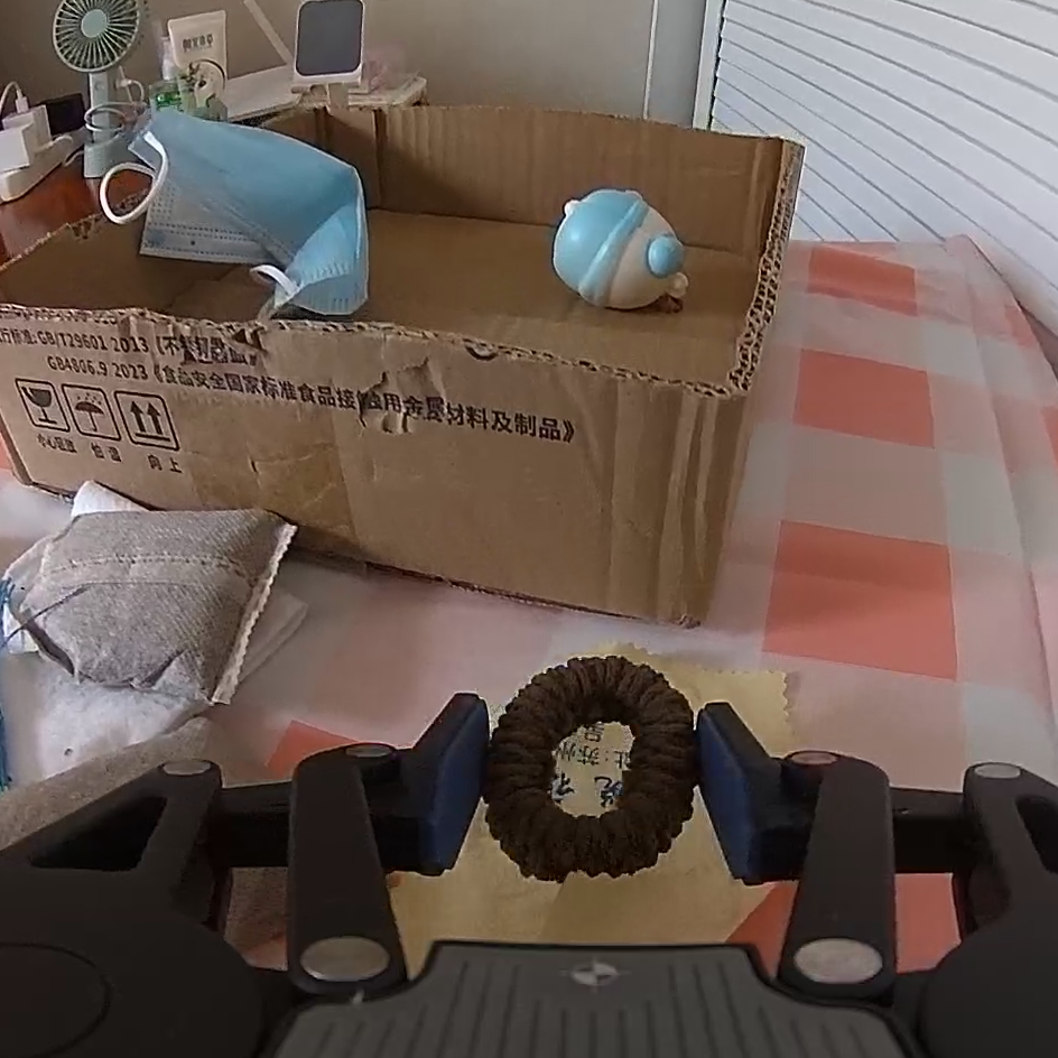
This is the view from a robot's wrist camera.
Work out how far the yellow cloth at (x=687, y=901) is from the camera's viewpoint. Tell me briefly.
I'd estimate 165 mm.

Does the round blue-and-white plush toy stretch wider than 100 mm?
no

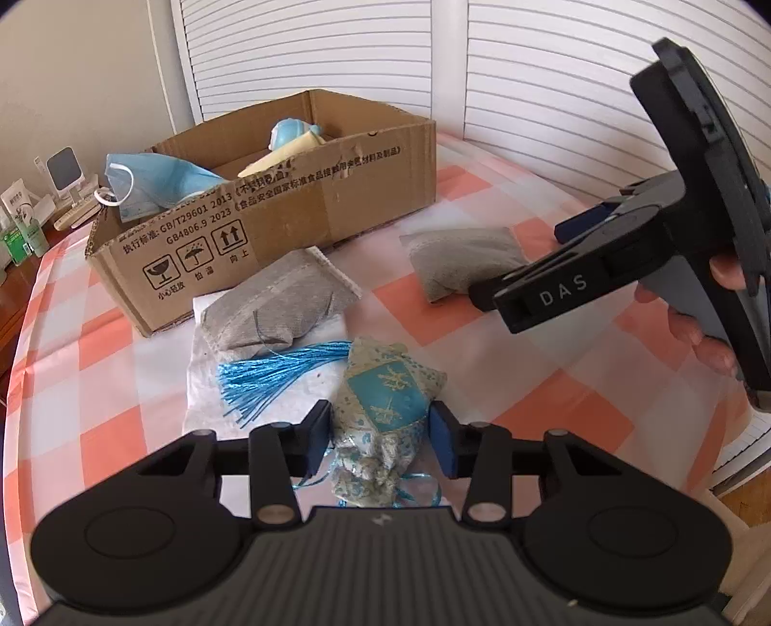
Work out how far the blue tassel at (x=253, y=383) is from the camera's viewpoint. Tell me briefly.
I'd estimate 180 mm.

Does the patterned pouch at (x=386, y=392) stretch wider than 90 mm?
no

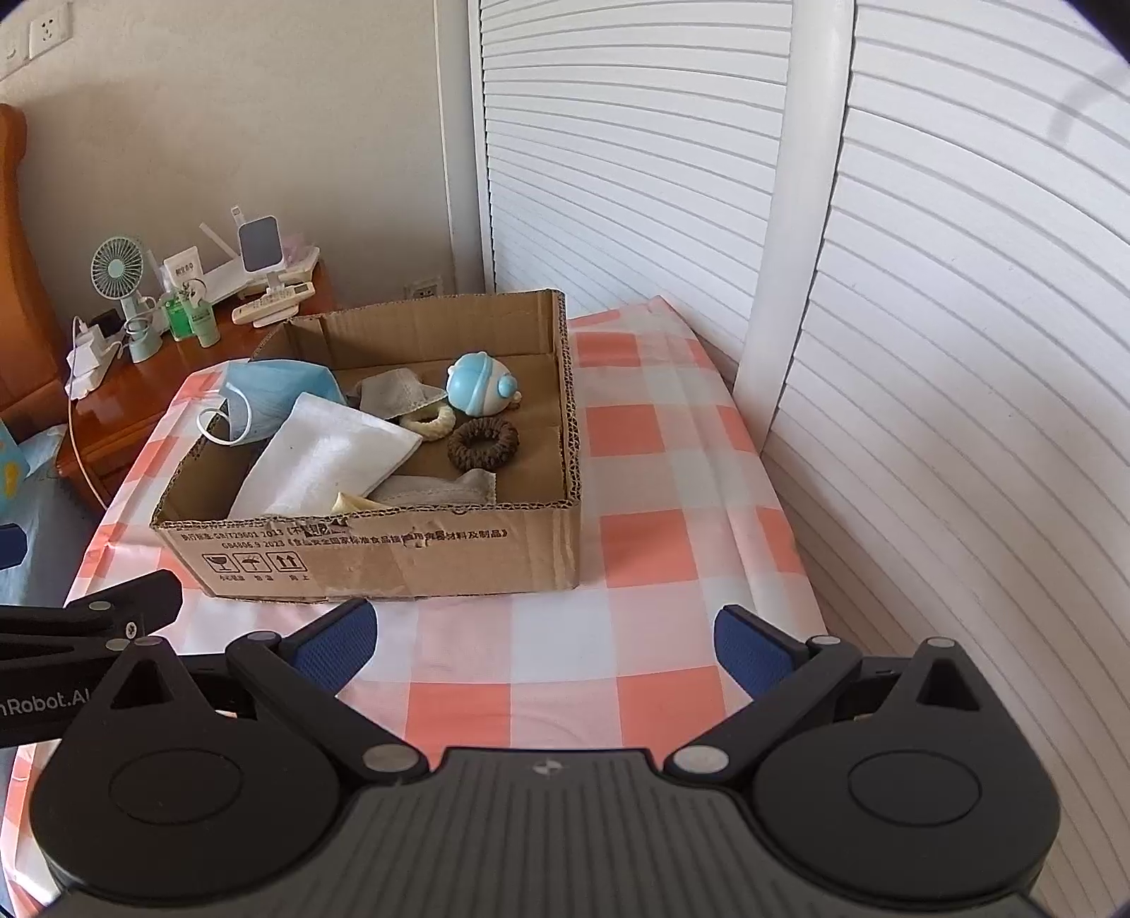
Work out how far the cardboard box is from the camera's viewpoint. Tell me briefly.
I'd estimate 267 mm.

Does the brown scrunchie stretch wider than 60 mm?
no

